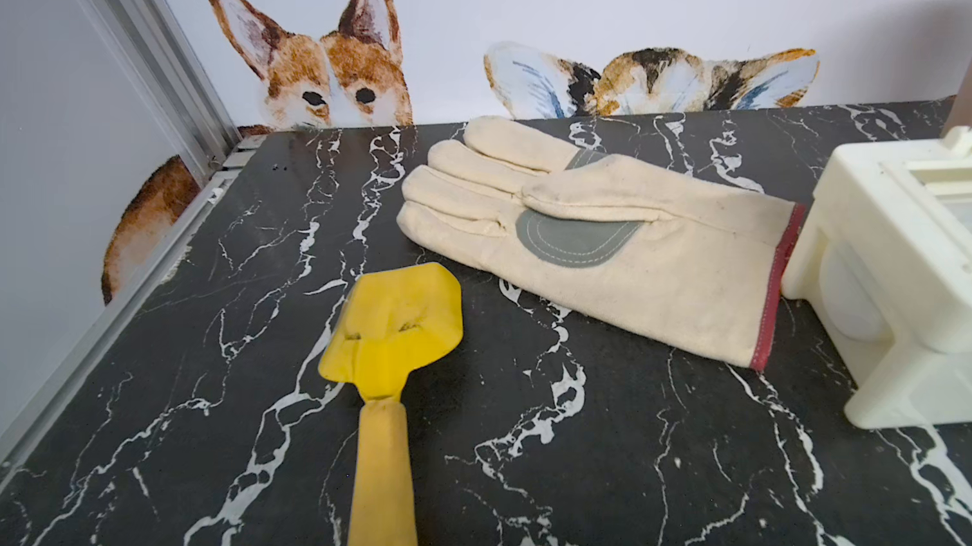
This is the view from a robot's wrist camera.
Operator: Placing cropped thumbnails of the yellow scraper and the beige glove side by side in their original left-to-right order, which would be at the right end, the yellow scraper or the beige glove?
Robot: the beige glove
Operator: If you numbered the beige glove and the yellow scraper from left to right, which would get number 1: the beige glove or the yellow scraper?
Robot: the yellow scraper
